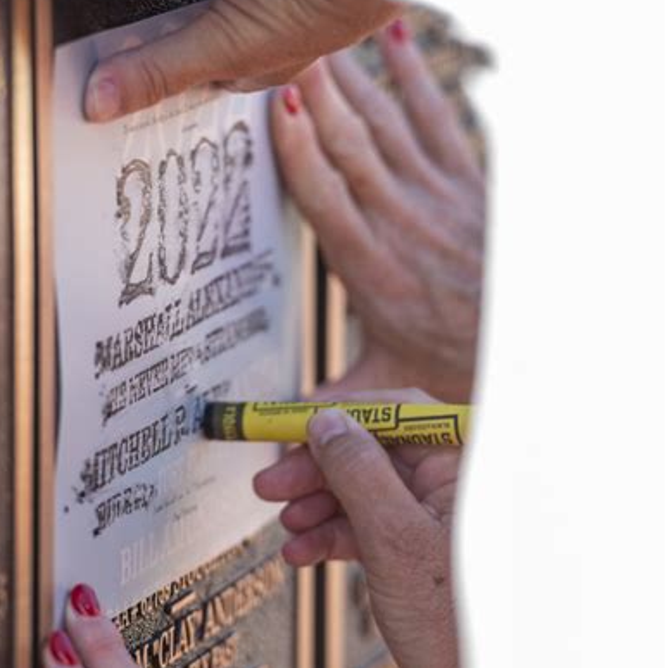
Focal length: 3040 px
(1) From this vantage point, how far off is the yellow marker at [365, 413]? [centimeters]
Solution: 120.4 centimeters.
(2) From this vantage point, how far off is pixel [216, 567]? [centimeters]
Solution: 128.6 centimeters.
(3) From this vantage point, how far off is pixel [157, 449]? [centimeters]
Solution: 119.3 centimeters.
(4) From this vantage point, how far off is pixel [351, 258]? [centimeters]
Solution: 139.6 centimeters.
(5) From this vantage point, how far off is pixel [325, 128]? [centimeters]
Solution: 135.9 centimeters.
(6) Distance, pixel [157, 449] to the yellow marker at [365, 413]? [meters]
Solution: 0.084 meters.
